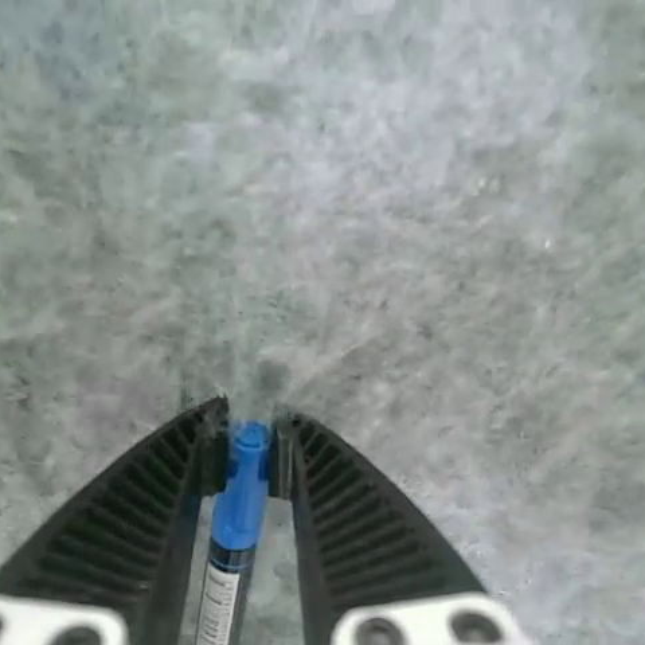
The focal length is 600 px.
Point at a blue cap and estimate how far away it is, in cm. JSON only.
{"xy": [239, 509], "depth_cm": 12.7}
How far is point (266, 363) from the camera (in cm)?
13.9
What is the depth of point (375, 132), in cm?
12.4
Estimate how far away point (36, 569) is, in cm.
8.3
